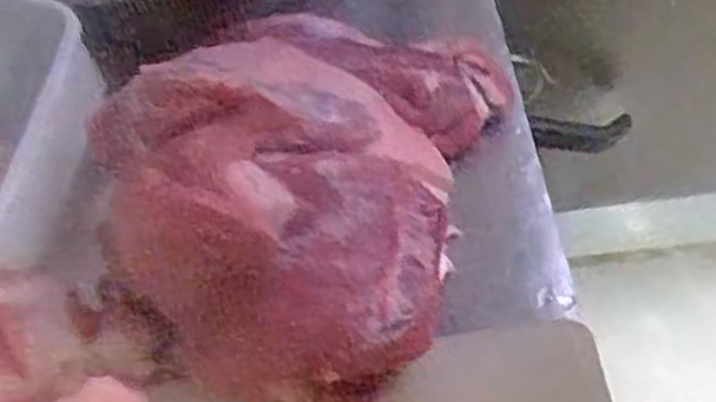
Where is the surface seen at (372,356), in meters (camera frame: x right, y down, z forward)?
(0.007, 0.080, 0.467)

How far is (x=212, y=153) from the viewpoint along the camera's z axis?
48.2cm

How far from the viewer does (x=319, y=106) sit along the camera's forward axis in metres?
0.523

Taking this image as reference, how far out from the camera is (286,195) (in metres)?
0.475

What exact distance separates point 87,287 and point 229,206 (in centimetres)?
16.6

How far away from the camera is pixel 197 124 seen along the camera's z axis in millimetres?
493

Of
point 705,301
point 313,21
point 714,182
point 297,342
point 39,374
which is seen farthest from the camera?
point 705,301

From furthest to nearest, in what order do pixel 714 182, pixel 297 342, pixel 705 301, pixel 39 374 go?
pixel 705 301
pixel 714 182
pixel 39 374
pixel 297 342

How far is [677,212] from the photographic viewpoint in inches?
47.15

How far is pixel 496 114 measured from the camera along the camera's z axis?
1.943 ft

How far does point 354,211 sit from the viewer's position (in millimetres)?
486

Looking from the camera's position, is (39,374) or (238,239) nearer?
(238,239)

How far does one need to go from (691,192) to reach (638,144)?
0.159 meters

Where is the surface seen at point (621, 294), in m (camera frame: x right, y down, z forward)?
(0.414, 0.147, 1.423)

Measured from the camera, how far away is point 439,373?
19.72 inches

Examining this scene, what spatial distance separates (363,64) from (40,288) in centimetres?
25.0

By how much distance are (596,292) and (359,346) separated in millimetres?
1031

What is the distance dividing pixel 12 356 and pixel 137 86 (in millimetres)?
172

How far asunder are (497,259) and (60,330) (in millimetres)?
262

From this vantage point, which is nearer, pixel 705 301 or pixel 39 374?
pixel 39 374

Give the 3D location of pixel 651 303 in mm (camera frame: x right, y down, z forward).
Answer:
(464, 162, 1428)

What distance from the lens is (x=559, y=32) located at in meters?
0.861

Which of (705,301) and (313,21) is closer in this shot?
(313,21)
